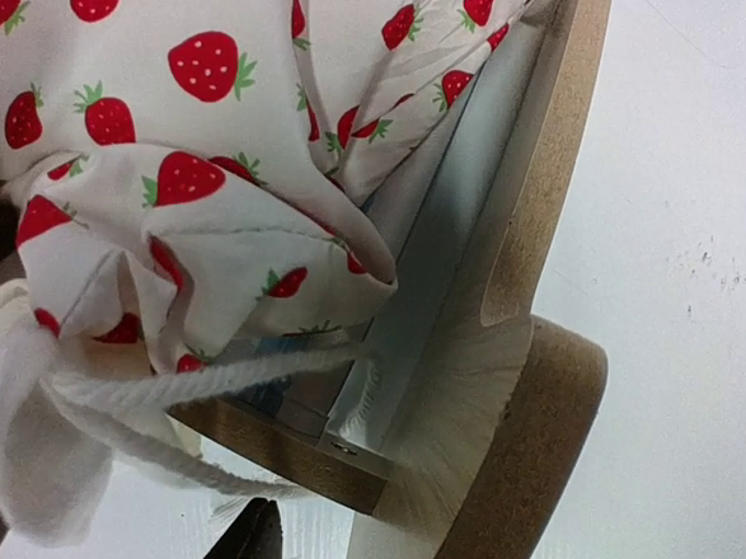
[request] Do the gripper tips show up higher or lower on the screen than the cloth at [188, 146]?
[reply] lower
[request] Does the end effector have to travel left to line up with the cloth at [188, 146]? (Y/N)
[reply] Y
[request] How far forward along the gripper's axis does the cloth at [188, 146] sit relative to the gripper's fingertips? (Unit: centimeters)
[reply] 3.9
